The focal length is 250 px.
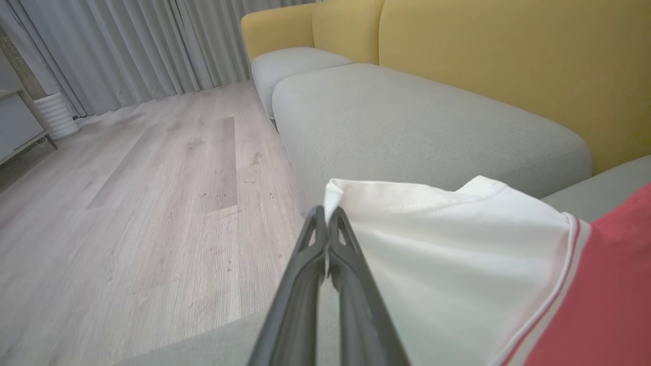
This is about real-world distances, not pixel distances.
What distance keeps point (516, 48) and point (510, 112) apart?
8.20 inches

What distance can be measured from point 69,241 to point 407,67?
158.9 centimetres

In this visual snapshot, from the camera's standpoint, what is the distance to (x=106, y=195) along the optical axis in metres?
1.202

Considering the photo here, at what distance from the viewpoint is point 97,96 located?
8.612 feet

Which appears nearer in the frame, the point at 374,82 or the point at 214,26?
the point at 374,82

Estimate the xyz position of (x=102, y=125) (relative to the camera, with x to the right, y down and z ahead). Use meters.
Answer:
(-2.125, -0.659, 2.278)

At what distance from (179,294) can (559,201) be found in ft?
2.870

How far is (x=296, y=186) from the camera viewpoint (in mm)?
1061

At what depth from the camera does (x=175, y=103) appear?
255.6cm

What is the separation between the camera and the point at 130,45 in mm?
2508

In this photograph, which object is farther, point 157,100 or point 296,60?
point 157,100

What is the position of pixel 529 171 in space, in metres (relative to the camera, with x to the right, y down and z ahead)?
(0.370, -0.041, 0.439)

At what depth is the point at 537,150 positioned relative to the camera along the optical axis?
458mm

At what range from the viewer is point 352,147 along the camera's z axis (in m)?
0.534

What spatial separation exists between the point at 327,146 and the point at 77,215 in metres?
1.282

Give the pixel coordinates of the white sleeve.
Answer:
(448, 249)

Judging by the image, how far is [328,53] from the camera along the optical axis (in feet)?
5.363

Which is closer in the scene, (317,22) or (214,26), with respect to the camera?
(317,22)
